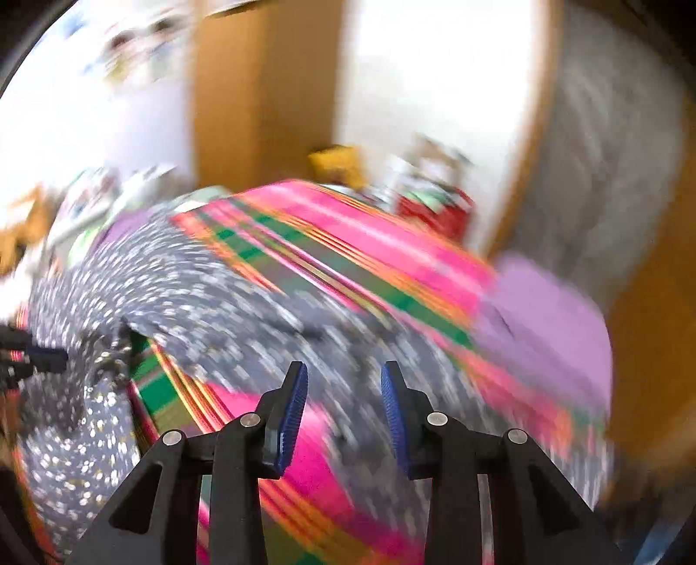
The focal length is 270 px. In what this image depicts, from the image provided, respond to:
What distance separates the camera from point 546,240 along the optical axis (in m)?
1.132

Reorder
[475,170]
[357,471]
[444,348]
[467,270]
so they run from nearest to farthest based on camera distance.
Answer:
[357,471]
[444,348]
[467,270]
[475,170]

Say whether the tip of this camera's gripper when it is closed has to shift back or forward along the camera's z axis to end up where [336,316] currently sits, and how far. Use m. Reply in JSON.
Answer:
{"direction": "forward", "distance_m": 0.110}

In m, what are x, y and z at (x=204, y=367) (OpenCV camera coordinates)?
(-0.130, 0.064, 0.217)

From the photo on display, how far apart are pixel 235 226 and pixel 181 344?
257mm

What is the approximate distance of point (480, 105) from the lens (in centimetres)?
81.3

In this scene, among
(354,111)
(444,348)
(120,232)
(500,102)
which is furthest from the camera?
(354,111)

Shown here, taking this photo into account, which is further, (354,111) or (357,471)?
(354,111)

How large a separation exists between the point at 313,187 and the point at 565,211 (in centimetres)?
127.4

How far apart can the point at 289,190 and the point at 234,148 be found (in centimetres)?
79.5

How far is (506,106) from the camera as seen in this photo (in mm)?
744

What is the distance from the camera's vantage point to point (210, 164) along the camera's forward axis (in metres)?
1.163

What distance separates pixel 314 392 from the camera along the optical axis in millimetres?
198

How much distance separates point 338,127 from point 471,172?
2.616 ft

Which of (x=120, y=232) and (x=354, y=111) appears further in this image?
(x=354, y=111)

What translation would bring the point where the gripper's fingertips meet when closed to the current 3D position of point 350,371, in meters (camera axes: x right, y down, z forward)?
(0.002, 0.021, 0.077)

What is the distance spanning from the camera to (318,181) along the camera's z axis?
1407mm

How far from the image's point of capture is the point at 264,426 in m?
0.073

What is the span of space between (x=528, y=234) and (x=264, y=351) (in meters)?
1.467

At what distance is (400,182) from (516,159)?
540 mm

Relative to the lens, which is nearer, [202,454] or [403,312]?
[202,454]

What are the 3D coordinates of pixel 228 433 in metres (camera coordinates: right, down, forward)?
(-0.035, 0.040, 0.067)

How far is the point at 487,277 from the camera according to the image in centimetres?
36.9

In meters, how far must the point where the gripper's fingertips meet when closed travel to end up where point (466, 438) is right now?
0.073

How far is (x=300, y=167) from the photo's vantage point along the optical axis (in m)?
1.292

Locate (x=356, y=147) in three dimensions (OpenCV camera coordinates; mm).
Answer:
(53, -828, 1316)

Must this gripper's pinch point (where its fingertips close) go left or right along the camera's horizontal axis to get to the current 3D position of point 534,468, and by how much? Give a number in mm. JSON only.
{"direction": "right", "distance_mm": 51}
